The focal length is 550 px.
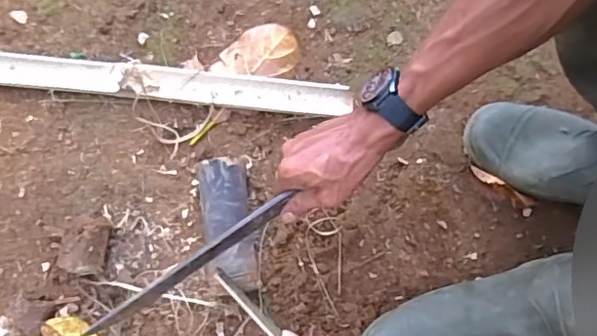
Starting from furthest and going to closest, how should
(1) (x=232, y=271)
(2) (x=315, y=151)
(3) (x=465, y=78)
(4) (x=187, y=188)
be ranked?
1. (4) (x=187, y=188)
2. (1) (x=232, y=271)
3. (2) (x=315, y=151)
4. (3) (x=465, y=78)

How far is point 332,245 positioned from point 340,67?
212 mm

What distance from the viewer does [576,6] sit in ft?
1.238

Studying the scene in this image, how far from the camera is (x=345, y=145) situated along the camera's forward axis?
0.470 meters

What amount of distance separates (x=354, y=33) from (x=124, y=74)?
0.900ft

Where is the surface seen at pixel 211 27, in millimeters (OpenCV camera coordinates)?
(-106, -170, 668)

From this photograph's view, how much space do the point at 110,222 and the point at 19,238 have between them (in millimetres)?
105

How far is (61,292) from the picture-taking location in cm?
58.9

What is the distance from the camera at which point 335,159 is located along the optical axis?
0.469 meters

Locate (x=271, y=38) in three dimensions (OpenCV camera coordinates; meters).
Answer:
(-0.031, -0.152, 0.644)

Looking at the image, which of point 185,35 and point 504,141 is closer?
point 504,141

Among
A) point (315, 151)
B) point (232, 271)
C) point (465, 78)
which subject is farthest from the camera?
point (232, 271)

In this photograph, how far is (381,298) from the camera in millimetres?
571

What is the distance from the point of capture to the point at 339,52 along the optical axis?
660mm

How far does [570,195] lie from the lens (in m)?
0.552

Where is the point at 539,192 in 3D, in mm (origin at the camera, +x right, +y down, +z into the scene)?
(250, 26, 568)

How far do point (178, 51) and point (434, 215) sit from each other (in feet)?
1.168

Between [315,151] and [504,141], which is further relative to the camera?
[504,141]

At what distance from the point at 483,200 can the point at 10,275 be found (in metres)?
0.523

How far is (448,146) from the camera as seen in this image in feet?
2.026

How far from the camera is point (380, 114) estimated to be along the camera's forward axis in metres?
0.450

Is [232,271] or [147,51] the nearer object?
[232,271]

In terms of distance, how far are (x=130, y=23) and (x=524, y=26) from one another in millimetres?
461
